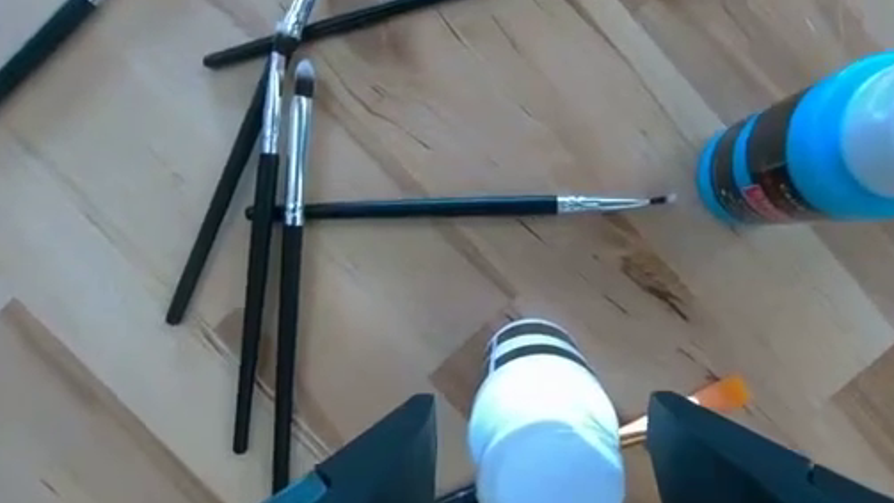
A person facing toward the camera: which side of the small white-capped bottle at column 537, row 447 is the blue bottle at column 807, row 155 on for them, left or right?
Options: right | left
left
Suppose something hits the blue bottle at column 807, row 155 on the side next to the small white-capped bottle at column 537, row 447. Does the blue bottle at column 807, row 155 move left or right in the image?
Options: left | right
right
